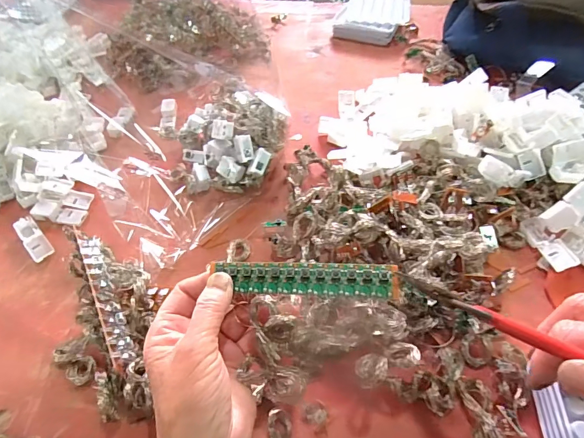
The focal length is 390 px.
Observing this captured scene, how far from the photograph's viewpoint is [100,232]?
1.286ft

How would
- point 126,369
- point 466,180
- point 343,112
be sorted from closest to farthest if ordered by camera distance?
point 126,369, point 466,180, point 343,112

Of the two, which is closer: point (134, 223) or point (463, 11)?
point (134, 223)

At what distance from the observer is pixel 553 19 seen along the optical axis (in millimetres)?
474

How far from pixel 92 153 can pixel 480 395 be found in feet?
1.502

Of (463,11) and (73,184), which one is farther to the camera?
(463,11)

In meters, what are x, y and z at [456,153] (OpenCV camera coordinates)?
(0.166, -0.066, 0.407)

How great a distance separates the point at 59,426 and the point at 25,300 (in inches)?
4.96

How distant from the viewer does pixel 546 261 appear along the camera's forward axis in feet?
1.183

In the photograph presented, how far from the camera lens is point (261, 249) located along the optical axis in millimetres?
373

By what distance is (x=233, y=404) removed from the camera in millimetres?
239

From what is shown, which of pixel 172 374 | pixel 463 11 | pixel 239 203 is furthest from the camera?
pixel 463 11

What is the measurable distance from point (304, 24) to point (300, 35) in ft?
0.127

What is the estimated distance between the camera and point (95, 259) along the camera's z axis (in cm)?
30.7

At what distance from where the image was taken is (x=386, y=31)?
588 millimetres

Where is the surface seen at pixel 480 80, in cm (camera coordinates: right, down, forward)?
(21.0, -15.5, 45.3)

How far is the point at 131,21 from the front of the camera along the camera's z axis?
0.542 metres

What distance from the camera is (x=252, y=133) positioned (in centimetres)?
41.0

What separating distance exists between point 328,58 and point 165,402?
513 millimetres

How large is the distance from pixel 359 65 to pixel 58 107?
41.3cm

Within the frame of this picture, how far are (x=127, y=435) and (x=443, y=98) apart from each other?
439mm

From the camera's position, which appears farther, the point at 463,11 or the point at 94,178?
the point at 463,11

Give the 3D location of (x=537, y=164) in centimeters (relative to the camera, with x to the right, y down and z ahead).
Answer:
(23.8, -5.3, 39.7)
